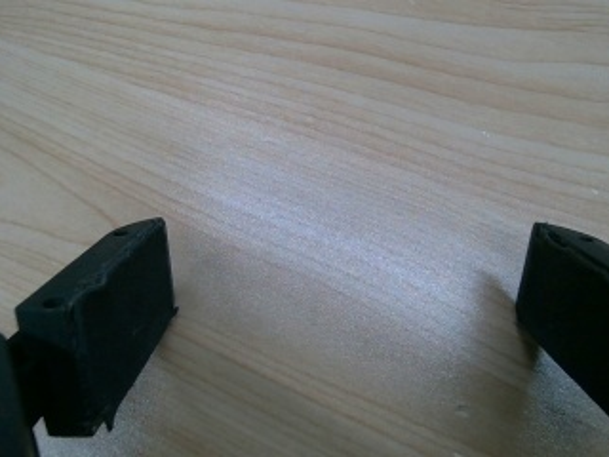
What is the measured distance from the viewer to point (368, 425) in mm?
88

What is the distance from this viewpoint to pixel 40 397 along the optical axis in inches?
2.41

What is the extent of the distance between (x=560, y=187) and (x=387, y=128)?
5.1 cm

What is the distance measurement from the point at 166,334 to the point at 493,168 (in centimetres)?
9.8

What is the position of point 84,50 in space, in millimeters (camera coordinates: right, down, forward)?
(-74, -60, 139)

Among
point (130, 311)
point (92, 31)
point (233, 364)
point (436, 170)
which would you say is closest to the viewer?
point (130, 311)

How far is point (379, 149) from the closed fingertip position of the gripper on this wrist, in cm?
3.4

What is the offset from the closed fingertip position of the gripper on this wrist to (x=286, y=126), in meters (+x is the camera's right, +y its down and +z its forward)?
(-0.015, -0.039, 0.011)

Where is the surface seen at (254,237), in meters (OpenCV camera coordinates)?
(-0.013, 0.002, 0.108)

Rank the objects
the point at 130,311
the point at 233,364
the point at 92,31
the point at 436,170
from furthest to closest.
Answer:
the point at 92,31, the point at 436,170, the point at 233,364, the point at 130,311

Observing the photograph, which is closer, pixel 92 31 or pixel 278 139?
pixel 278 139

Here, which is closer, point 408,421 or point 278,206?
point 408,421

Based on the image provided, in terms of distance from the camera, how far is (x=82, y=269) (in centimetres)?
6.9

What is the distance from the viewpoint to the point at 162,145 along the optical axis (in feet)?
0.40

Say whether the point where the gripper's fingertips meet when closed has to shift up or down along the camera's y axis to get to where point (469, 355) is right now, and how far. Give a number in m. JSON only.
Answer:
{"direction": "down", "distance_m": 0.020}

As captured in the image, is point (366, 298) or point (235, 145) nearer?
point (366, 298)

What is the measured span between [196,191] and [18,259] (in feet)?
0.16

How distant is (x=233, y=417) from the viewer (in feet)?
0.29

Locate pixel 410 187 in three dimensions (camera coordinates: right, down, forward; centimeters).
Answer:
(2.9, -1.1, 11.4)

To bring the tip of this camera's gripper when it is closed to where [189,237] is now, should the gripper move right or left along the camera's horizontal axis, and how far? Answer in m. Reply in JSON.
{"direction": "left", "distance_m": 0.040}

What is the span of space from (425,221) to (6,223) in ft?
0.37

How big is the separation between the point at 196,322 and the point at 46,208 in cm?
5.4

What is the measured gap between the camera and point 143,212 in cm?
11.1

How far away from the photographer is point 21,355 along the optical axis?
0.06m

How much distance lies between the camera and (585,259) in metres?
0.07

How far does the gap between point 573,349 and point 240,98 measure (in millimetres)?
108

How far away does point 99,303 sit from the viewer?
65mm
